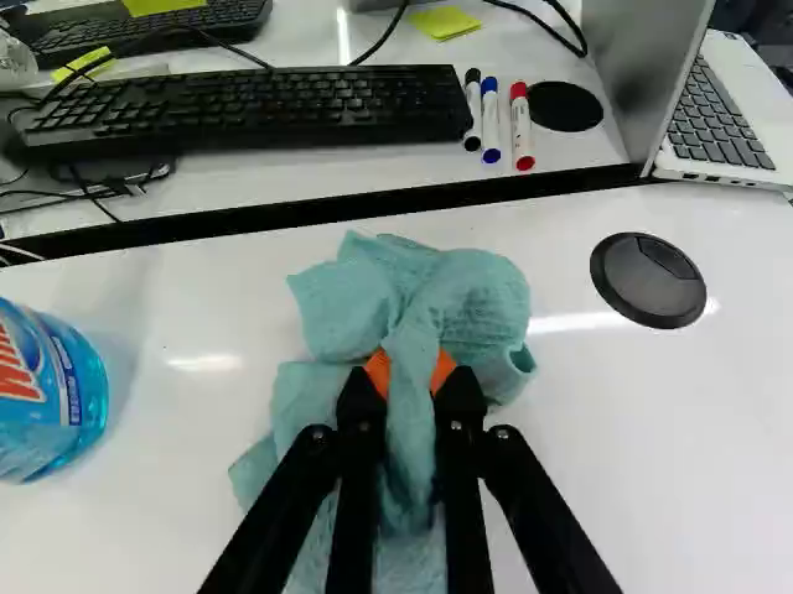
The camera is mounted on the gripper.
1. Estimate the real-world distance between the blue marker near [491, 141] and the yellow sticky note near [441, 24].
~10.2 inches.
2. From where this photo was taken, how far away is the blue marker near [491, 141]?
~10.9 inches.
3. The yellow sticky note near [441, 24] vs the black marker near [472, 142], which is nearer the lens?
The black marker.
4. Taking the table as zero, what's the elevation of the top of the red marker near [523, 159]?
~0.8 inches.
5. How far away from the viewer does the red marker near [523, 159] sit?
~10.7 inches.
